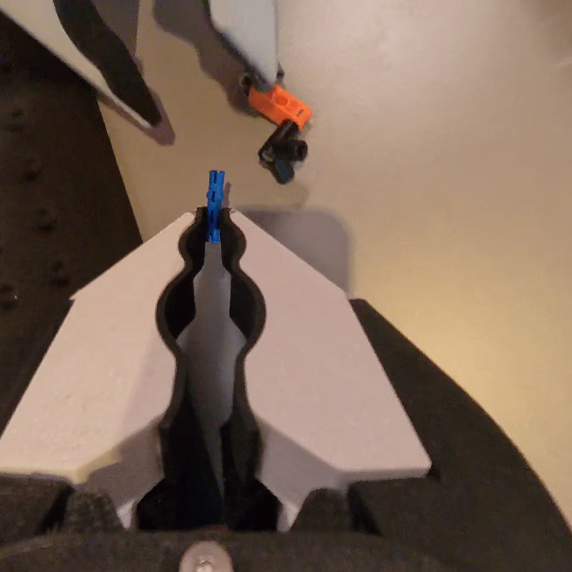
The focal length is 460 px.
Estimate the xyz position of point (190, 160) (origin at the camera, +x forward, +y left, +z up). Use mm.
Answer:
(168, 38, 49)

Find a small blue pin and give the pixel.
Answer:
[215,202]

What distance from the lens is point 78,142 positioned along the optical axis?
6.28 inches

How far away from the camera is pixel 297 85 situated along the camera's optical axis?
0.164m

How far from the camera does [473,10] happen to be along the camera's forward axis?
15.8 cm

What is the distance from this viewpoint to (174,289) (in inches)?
3.76

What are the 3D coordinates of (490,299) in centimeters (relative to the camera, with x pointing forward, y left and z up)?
(15.3, -6.0, -0.3)

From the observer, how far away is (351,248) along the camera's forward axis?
159 mm

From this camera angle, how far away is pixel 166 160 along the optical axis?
0.554 feet

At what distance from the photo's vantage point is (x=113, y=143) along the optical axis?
0.564ft

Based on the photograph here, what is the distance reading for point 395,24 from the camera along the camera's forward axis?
0.161 meters
